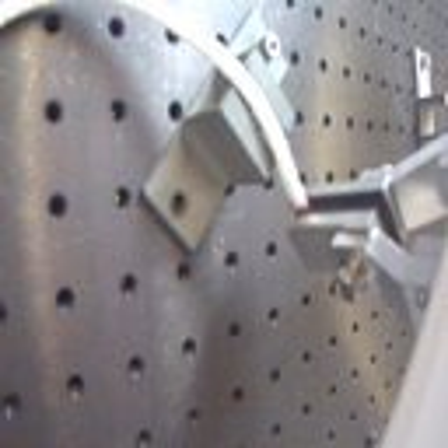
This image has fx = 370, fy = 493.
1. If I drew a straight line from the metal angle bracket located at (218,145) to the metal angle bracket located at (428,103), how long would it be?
roughly 231 millimeters
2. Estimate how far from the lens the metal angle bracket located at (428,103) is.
roughly 279 millimeters
